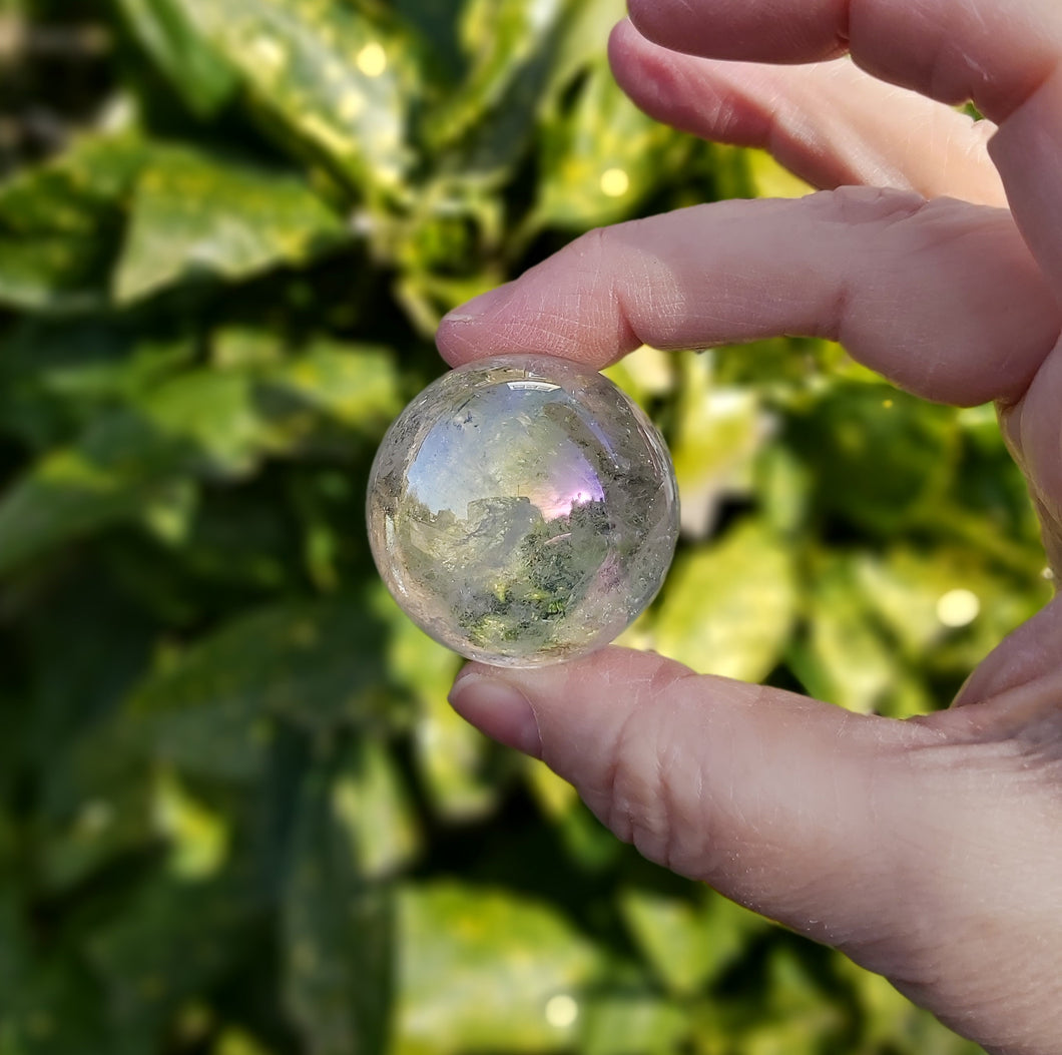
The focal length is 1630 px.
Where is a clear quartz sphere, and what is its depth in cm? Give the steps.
Position in the image: (523, 510)
Endpoints: (423, 391), (622, 629)
Size in the image = sqrt((622 - 423)^2 + (629 - 391)^2) = 310 px
Physical size: about 3.6 cm
Distance from the camera = focal length * physical size / size in the image = 1630 * 3.6 / 310 = 18.9 cm
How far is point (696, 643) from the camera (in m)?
0.257
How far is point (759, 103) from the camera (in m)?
0.222
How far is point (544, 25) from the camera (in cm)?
25.0
